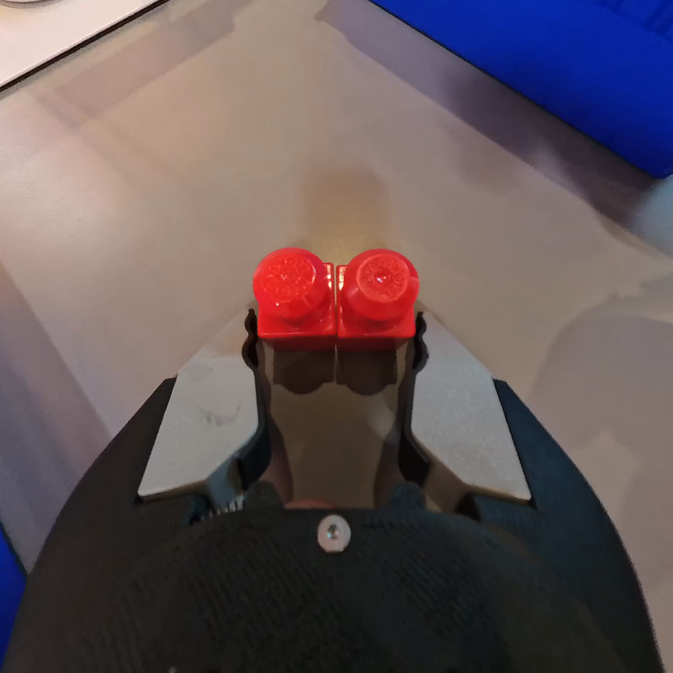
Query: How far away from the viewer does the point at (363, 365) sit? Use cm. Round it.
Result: That's 15 cm.
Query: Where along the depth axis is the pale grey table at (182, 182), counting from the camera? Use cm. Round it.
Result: Roughly 17 cm.
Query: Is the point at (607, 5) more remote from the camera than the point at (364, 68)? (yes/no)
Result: no
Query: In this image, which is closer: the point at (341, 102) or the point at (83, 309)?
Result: Closer: the point at (83, 309)
